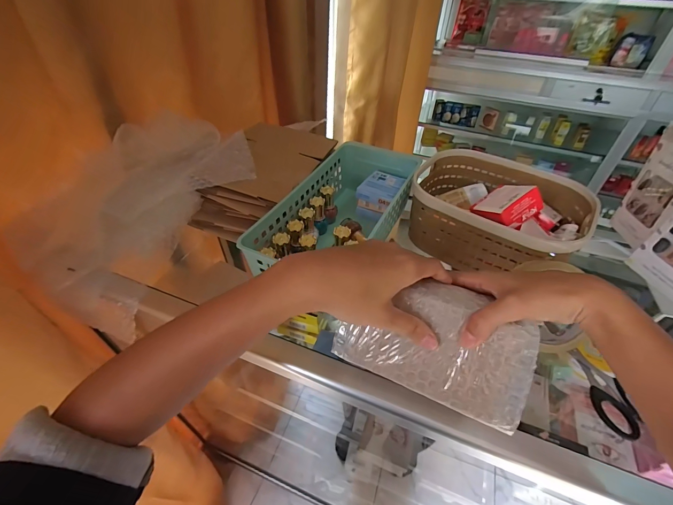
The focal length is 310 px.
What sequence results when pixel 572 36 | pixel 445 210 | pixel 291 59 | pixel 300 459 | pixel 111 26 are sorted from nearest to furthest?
pixel 445 210 < pixel 111 26 < pixel 291 59 < pixel 300 459 < pixel 572 36

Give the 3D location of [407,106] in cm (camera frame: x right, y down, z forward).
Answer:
(30.8, -63.5, 136.5)

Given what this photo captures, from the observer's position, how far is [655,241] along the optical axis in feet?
0.992

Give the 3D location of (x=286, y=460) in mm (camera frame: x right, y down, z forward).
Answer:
(-181, 749, 1132)

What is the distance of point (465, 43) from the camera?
1.586m

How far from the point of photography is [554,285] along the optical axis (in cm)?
23.6

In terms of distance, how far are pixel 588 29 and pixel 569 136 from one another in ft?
1.428

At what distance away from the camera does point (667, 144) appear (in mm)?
310

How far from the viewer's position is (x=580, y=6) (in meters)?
1.352

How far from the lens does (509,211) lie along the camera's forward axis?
0.369m

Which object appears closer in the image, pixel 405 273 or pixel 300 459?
pixel 405 273

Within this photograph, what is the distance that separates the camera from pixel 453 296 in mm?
270

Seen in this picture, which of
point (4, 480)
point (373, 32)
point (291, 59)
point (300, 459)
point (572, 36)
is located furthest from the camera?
point (572, 36)

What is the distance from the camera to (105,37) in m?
0.474

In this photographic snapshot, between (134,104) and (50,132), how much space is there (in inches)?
5.48

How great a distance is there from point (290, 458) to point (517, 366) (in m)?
1.142

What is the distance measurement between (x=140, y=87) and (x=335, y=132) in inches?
25.87

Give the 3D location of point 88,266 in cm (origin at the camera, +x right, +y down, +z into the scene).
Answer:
(-32.7, 1.8, 41.3)

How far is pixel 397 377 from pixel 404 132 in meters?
1.376

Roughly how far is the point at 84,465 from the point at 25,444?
0.039 metres

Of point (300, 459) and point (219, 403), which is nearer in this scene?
point (219, 403)

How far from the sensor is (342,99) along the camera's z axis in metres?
1.015

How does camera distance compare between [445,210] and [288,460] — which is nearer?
[445,210]
